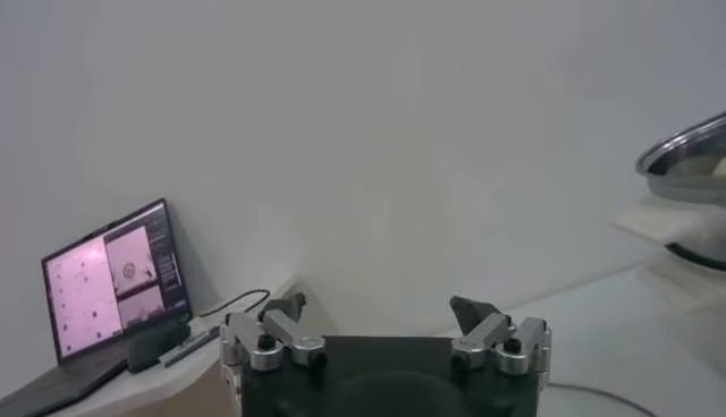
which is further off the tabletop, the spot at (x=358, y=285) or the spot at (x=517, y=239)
The spot at (x=358, y=285).
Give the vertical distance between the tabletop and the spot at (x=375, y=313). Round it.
About 7 centimetres.
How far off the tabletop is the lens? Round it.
About 28 centimetres.
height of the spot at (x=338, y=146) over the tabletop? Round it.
About 36 centimetres.
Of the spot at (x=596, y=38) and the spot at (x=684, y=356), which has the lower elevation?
The spot at (x=684, y=356).
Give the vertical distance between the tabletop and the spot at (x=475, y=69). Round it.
About 38 centimetres.
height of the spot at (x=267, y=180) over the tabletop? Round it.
About 36 centimetres.
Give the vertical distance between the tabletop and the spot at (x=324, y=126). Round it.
About 40 centimetres.
